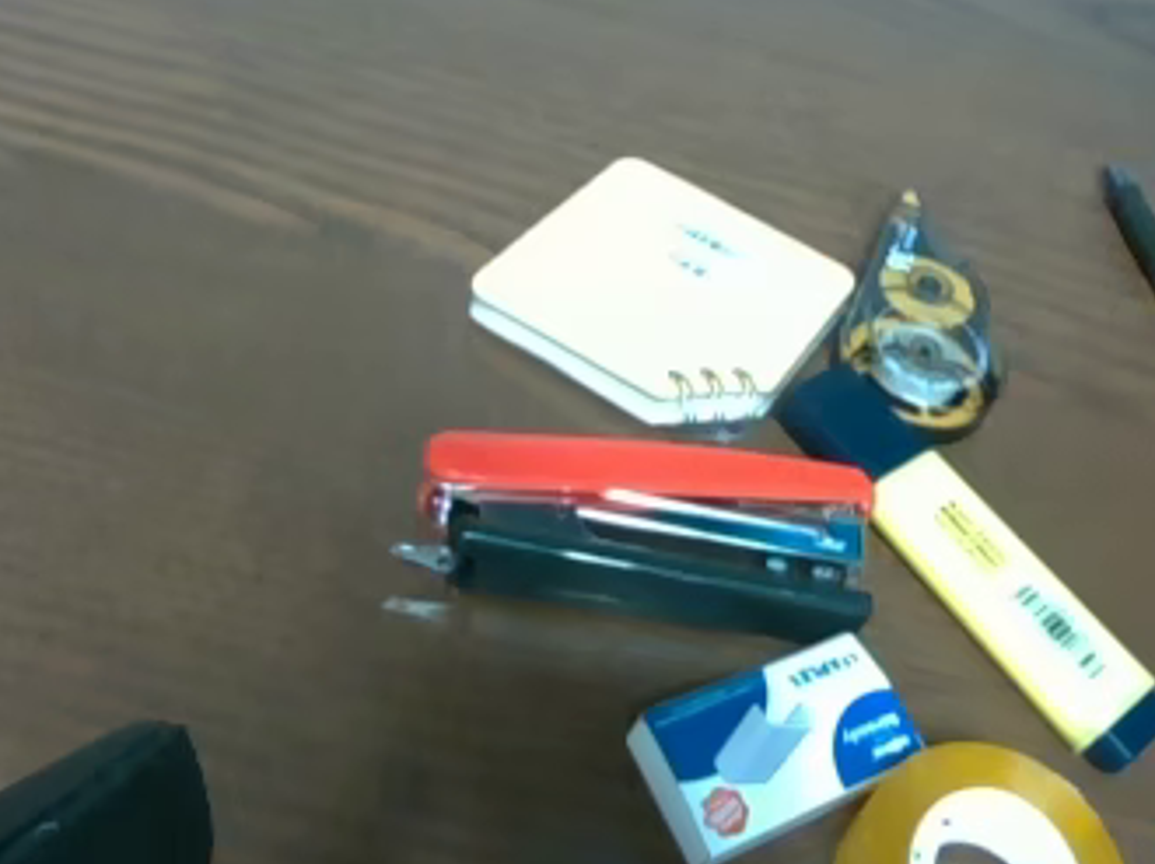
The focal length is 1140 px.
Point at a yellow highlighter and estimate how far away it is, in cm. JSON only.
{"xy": [1079, 676], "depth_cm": 25.0}
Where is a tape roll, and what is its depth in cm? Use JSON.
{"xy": [971, 792], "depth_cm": 22.2}
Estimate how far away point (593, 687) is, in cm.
23.7
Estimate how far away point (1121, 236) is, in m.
0.39
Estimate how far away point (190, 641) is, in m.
0.22
